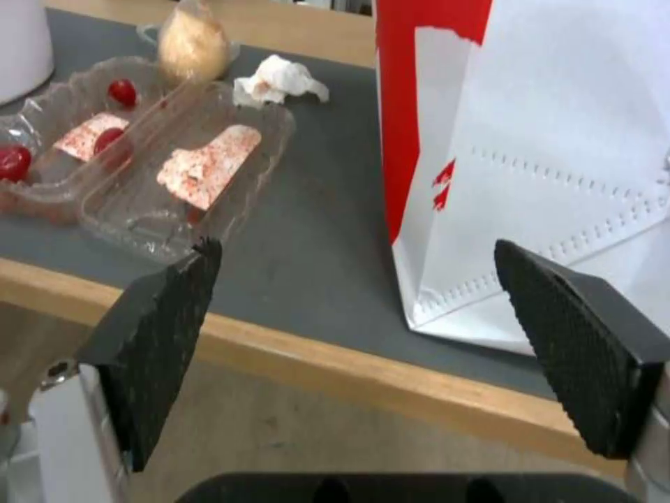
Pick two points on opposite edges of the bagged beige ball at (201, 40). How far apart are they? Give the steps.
Actual size ≈ 8.1 cm
Opposite edges: (158, 40), (228, 40)
Size in the image = 228 − 158 = 70 px
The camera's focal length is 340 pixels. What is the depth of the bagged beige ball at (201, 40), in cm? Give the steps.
Distance = focal length × actual size / size in the image = 340 × 8.1 / 70 = 39.3 cm
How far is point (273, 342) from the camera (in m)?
0.219
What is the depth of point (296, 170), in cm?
33.5
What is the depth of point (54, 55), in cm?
45.4
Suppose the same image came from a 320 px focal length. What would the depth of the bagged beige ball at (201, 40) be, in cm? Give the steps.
Distance = focal length × actual size / size in the image = 320 × 8.1 / 70 = 37.0 cm
